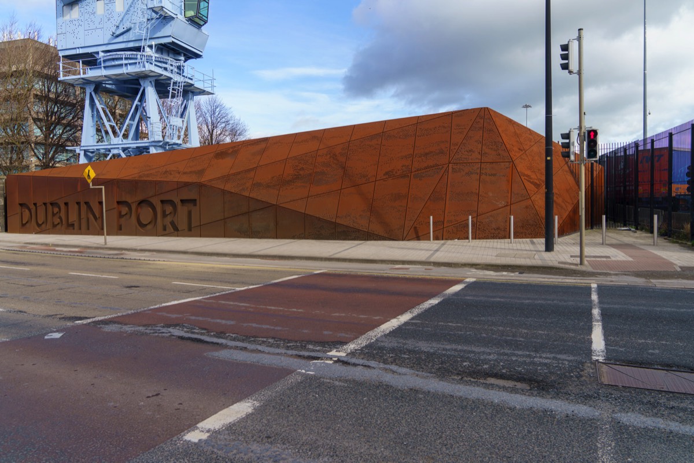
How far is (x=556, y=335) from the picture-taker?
21.5 ft

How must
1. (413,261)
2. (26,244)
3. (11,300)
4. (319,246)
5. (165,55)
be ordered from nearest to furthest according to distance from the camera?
1. (11,300)
2. (413,261)
3. (319,246)
4. (26,244)
5. (165,55)

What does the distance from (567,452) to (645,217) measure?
2343cm

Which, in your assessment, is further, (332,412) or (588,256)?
(588,256)

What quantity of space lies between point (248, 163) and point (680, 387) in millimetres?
20991

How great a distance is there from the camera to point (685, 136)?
57.2 feet

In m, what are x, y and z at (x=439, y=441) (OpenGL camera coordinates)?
(0.70, -1.58, -3.60)

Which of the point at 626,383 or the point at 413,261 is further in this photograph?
the point at 413,261

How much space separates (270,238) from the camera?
72.7 feet

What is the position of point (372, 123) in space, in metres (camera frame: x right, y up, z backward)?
(1.16, 4.86, -21.62)

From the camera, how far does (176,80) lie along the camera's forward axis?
37.7m

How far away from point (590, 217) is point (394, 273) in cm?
1887

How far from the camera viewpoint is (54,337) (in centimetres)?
670

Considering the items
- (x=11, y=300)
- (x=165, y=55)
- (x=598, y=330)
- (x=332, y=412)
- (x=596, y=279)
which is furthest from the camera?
(x=165, y=55)

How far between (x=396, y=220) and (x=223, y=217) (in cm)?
887

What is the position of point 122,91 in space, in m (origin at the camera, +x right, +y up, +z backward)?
(-18.58, 11.58, -39.75)

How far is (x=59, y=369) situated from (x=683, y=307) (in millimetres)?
9398

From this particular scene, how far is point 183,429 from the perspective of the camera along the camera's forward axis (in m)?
3.83

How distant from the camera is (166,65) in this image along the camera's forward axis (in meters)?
37.3

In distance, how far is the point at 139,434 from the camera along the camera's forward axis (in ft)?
12.4

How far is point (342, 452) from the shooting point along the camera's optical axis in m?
3.45

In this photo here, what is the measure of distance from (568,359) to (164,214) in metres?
23.5

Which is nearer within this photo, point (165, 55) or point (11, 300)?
point (11, 300)
